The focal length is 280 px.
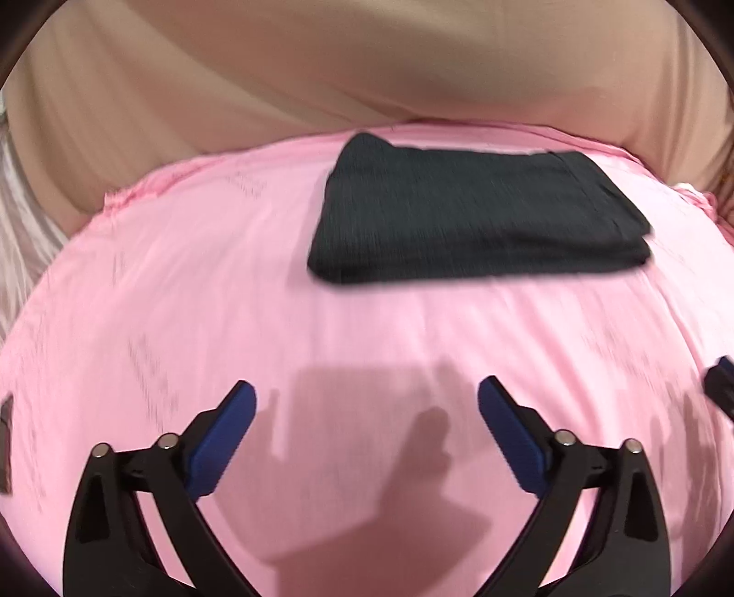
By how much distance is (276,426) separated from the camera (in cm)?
12.9

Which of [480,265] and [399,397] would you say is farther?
[480,265]

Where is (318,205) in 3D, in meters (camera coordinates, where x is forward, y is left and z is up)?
(0.277, 0.047, 0.097)

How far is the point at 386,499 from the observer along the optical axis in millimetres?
99

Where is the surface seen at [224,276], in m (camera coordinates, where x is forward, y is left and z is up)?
(0.220, 0.120, 0.020)

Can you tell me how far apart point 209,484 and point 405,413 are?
94 millimetres

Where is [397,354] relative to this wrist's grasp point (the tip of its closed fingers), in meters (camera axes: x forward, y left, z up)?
(0.021, -0.019, 0.004)

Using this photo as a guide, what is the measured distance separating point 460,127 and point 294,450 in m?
0.44

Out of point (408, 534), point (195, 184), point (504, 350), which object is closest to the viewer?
point (408, 534)

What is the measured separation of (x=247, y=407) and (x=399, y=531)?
84mm

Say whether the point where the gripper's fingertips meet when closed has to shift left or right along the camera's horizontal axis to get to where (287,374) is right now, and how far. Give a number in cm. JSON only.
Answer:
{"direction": "left", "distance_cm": 4.3}

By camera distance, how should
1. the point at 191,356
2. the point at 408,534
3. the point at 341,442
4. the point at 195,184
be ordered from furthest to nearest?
the point at 195,184, the point at 191,356, the point at 341,442, the point at 408,534

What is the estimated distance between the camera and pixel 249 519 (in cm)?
9.5

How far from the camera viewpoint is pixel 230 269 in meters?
0.23

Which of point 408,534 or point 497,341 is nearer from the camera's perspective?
point 408,534

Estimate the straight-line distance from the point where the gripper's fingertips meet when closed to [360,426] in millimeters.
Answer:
27

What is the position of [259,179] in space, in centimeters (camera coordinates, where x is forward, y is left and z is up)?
(34.6, 14.4, 16.7)

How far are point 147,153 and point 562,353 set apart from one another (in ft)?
2.16

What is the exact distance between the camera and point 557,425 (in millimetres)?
105

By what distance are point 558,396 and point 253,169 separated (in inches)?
17.64

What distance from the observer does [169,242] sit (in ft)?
0.93

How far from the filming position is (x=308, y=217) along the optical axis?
264 millimetres

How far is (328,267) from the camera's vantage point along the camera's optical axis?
19.3cm

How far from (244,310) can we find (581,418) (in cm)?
22.4

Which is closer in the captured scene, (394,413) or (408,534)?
(408,534)

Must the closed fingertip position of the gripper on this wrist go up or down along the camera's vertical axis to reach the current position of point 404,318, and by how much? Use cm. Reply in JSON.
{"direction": "up", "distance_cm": 2.3}

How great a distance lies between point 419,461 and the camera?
4.32 inches
